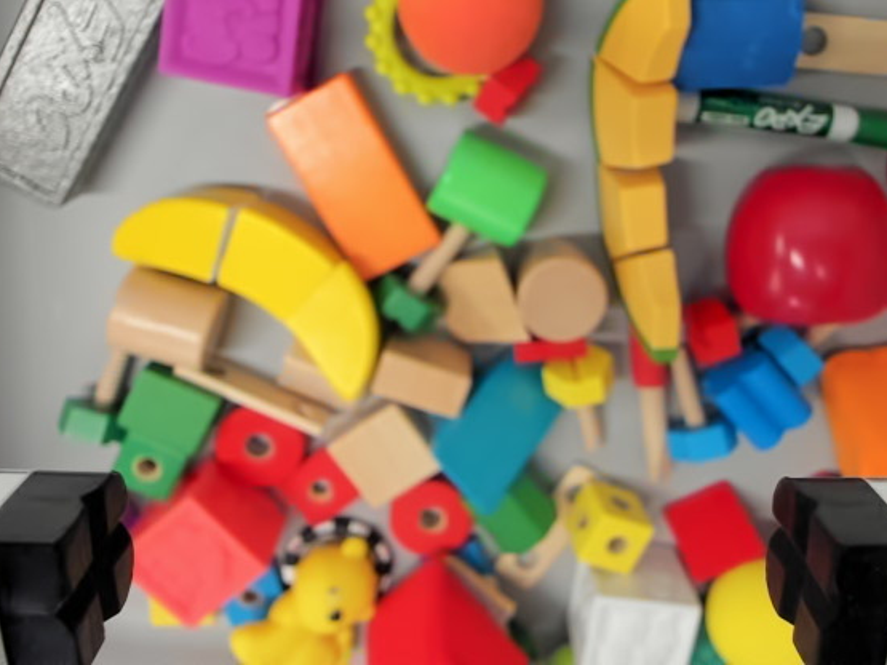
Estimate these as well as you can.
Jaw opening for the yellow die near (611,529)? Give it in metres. Best guess: 0.045 m.
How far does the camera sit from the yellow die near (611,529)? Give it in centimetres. Roughly 42.5 cm from the viewpoint.
